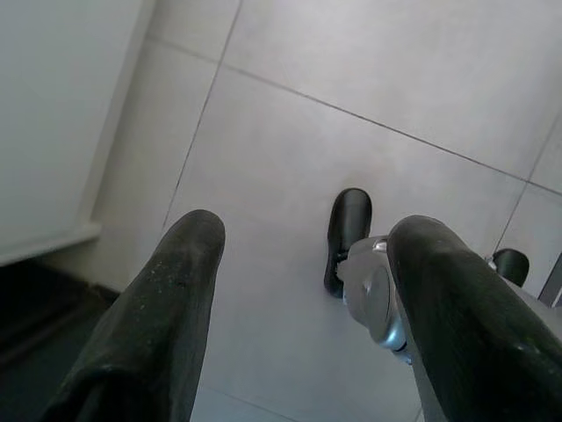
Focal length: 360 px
> What depth does the camera see the point at (293, 254) at?
Options: 45.4in | 25.7in | 79.9in | 14.6in
25.7in
> How long would a straight line from the point at (229, 407) to the point at (207, 299) be?
Options: 7.4in | 28.3in | 11.6in | 18.1in
28.3in
> Q: distance between the point at (499, 156) and the point at (193, 30)?
Options: 16.0in | 32.1in | 22.7in | 11.3in
22.7in
> Identify the one closer to the camera: the point at (229, 407) or the point at (447, 61).
Options: the point at (447, 61) | the point at (229, 407)
the point at (447, 61)
